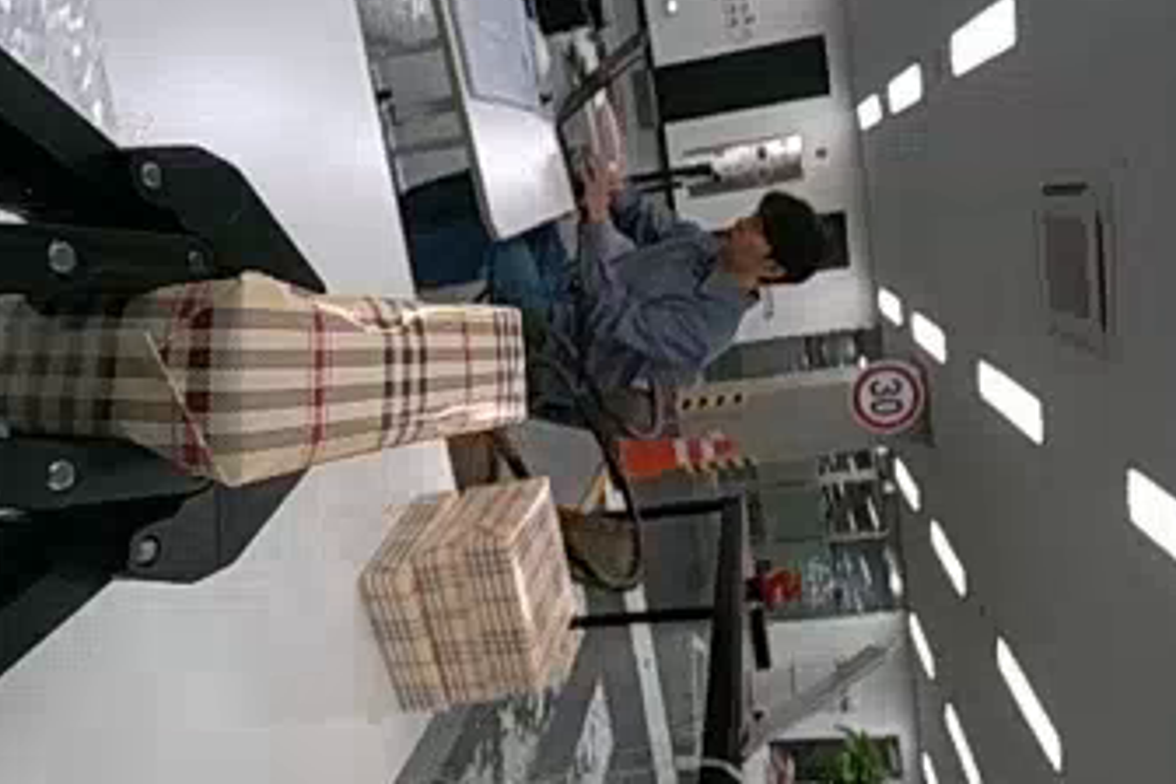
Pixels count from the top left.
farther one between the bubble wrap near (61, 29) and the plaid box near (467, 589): the plaid box
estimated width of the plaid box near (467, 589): 130 millimeters
